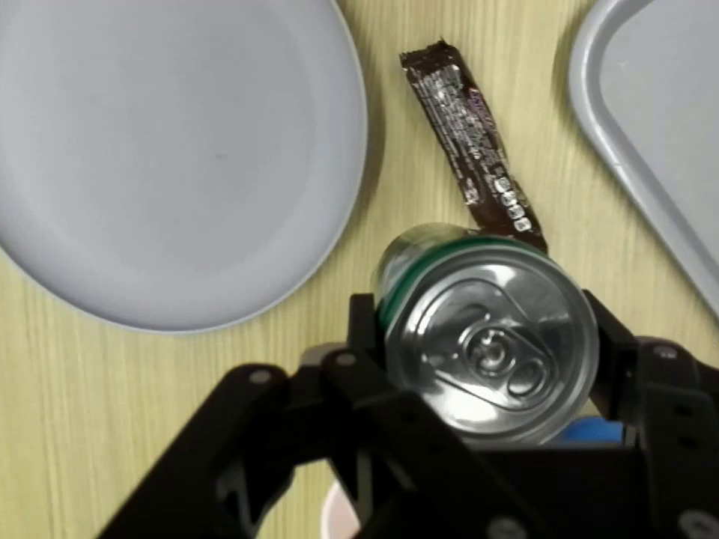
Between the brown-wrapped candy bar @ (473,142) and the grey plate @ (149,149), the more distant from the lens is the grey plate.
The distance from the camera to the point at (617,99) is 316 millimetres.
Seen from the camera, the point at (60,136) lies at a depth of 353 millimetres.
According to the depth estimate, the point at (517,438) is 143 millimetres from the camera.
